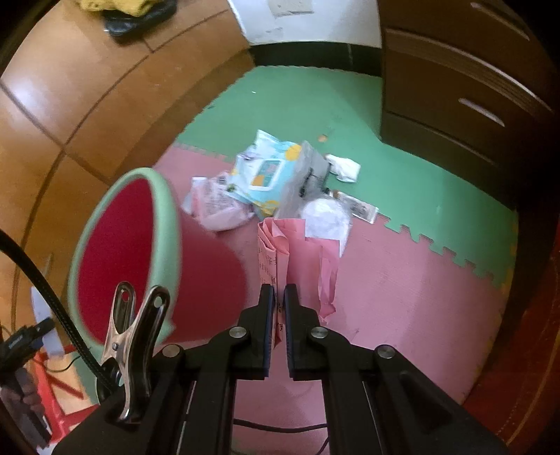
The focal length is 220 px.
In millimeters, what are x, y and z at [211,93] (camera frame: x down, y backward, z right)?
(-574, -709, -277)

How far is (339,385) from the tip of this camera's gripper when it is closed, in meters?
0.08

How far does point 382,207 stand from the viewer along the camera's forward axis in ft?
1.27

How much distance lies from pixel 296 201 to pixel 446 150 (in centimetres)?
34.5

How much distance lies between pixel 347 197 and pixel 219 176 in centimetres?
28.1

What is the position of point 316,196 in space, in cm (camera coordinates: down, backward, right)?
(-6.5, -36.0, 6.3)

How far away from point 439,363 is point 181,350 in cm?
41.2

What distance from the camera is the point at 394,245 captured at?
1.159 feet

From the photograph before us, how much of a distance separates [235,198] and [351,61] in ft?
2.15

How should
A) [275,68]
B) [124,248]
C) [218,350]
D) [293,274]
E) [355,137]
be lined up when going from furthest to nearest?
[275,68]
[355,137]
[124,248]
[293,274]
[218,350]

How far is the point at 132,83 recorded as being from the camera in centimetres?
42.1

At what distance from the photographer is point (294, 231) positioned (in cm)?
14.1

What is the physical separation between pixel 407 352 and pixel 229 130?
2.413 ft

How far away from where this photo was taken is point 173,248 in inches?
6.99

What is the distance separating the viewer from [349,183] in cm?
42.4

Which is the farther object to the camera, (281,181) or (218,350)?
(281,181)

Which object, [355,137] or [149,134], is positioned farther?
[149,134]

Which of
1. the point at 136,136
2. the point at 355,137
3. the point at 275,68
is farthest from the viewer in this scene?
the point at 275,68

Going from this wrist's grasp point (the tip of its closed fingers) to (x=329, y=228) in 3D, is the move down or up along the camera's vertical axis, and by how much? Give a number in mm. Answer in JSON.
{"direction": "up", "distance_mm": 47}

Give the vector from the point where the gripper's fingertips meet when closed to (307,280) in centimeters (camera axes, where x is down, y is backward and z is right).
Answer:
(-0.6, -1.1, 1.7)

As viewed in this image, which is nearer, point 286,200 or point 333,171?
point 286,200

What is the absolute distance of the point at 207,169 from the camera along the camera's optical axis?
572 millimetres

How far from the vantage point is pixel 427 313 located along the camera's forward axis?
0.29 metres

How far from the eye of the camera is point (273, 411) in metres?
0.30

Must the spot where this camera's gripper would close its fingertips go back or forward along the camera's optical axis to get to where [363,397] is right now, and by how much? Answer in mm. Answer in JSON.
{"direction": "back", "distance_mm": 85}

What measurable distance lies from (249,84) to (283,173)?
563 mm

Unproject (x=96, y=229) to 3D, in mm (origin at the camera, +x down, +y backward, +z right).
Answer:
(-9, -263, -307)
